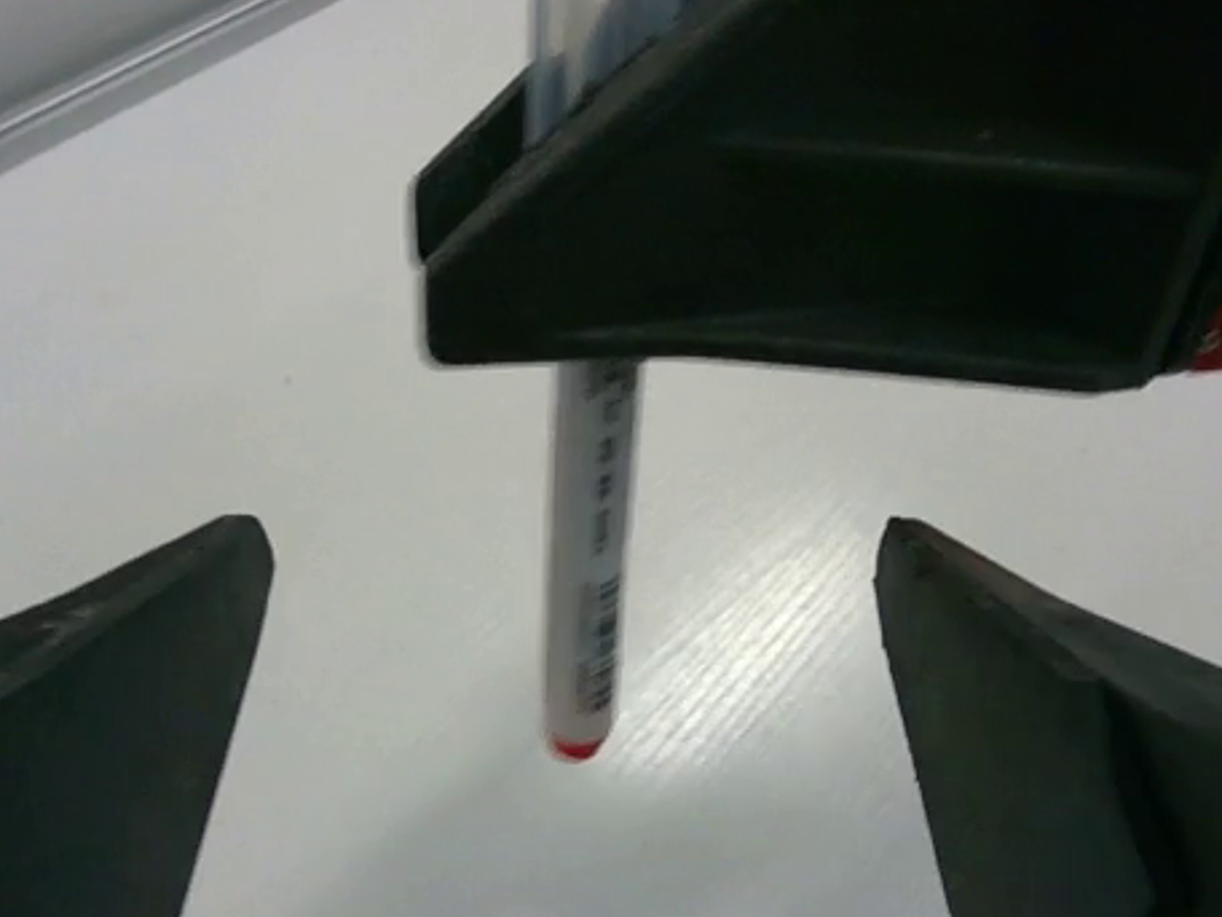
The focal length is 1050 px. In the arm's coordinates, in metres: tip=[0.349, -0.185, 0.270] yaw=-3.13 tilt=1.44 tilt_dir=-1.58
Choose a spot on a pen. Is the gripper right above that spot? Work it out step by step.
Pen: at (590, 545)
Spot straight below the gripper: (566, 540)
Gap right in the picture ~ 0.003 m
Gap up in the picture ~ -0.003 m
Picture right, in the arm's axes = (cos(yaw), sin(yaw)) = (cos(-3.13), sin(-3.13)) = (-1.000, -0.012)
Picture up, in the arm's axes = (-sin(yaw), cos(yaw)) = (0.012, -1.000)
Move = gap right * picture right + gap up * picture up = 0.003 * (-1.000, -0.012) + (-0.003) * (0.012, -1.000) = (-0.003, 0.003) m
New position = tip + move = (0.349, -0.185) + (-0.003, 0.003) = (0.346, -0.182) m
Distance to move = sqrt((-0.003)**2 + 0.003**2) = 0.004 m
Lined up (within 0.02 m)? 0.004 < 0.02, so yes
